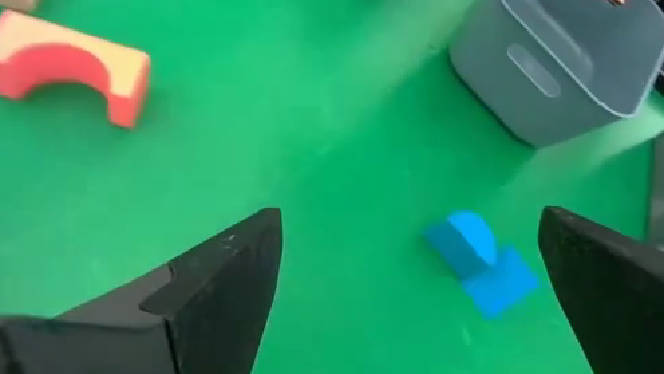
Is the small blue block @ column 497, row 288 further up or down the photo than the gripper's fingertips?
In the photo, the small blue block @ column 497, row 288 appears further down.
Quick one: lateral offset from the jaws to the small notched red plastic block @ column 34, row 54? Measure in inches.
I'd say 6.5 in left.
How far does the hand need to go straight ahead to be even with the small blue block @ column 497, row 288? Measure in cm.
The small blue block @ column 497, row 288: 13.0 cm.
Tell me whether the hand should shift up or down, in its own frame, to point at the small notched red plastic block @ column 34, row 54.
Move up.
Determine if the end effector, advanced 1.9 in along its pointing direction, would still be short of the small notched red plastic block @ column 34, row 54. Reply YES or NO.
YES.
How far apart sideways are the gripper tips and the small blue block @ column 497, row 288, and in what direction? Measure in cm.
Approximately 7.0 cm right.
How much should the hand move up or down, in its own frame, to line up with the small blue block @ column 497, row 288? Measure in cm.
Shift 11.3 cm down.
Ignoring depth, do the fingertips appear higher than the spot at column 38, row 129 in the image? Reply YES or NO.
NO.
